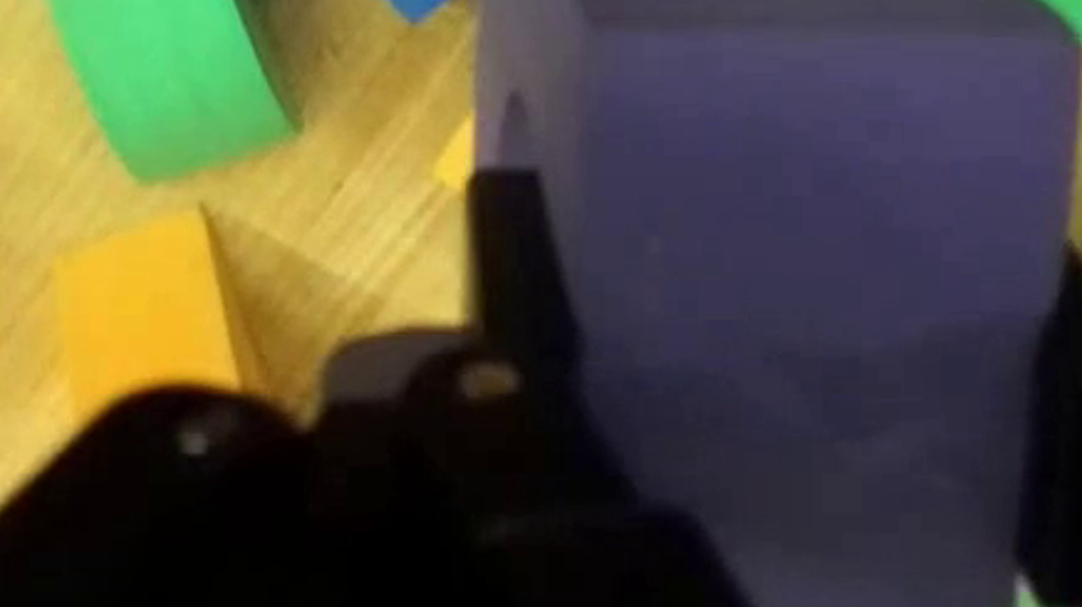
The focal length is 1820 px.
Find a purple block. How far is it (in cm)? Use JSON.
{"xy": [783, 80], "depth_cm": 14.3}
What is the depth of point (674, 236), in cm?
14.5
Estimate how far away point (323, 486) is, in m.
0.121
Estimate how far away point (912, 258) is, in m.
0.146
